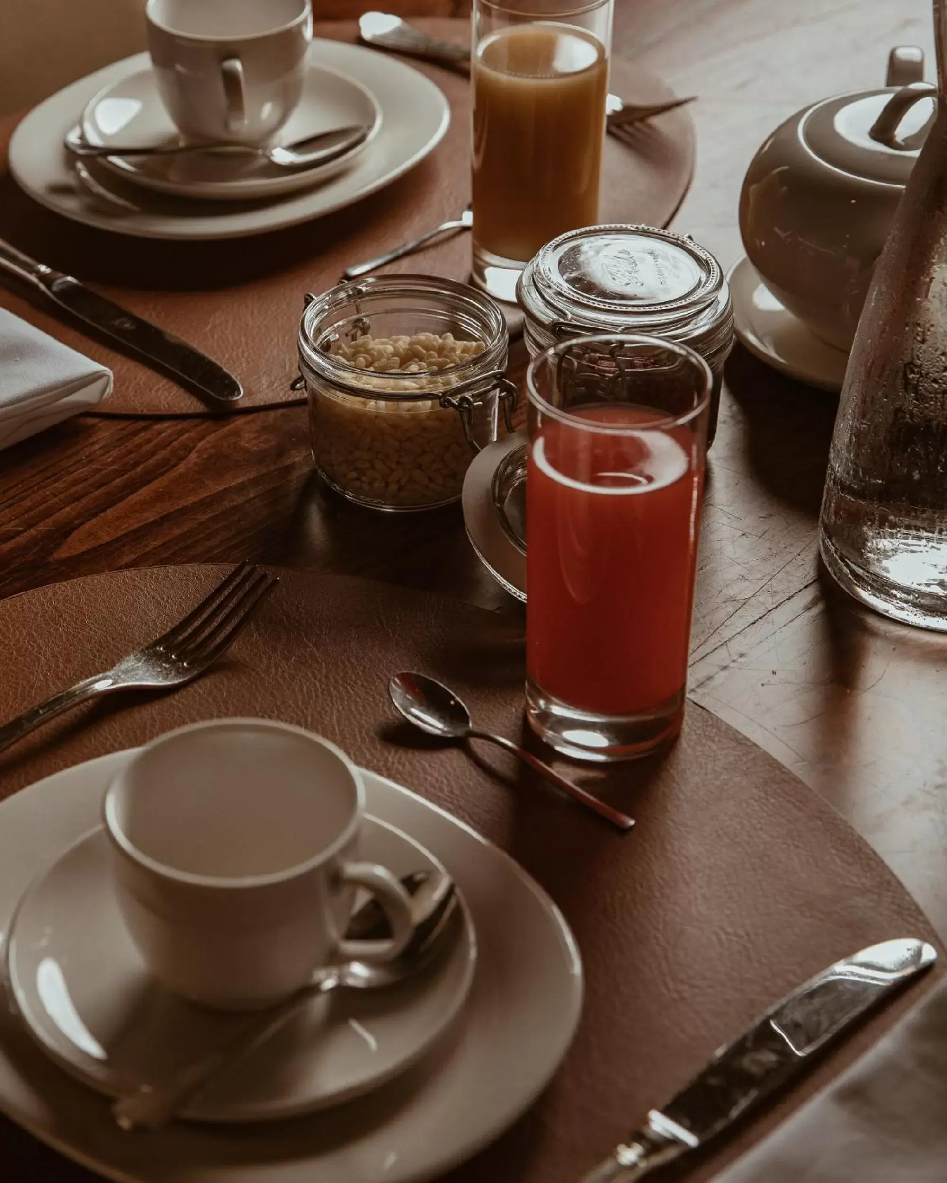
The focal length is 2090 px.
* **3D dist the ceramic teapot at [835, 195] to the teaspoon at [273, 154] (centimeters):** 31.0
* **nearest to cam (the glass of red juice at [611, 538]|the spot at pixel [248, 426]):** glass of red juice at [611, 538]
* **depth of the white saucer at [174, 1034] (centimeters):** 59.5
* **depth reading for the spot at pixel [585, 623] (centimeters):** 69.4
* **the teaspoon at [273, 154] z-depth (centimeters):** 103.8
* **camera proximity the ceramic teapot at [835, 195] vs the white coffee cup at [243, 861]:** white coffee cup
* **Euclidean the white coffee cup at [243, 861]–the glass of red juice at [611, 538] (centimeters):** 15.9
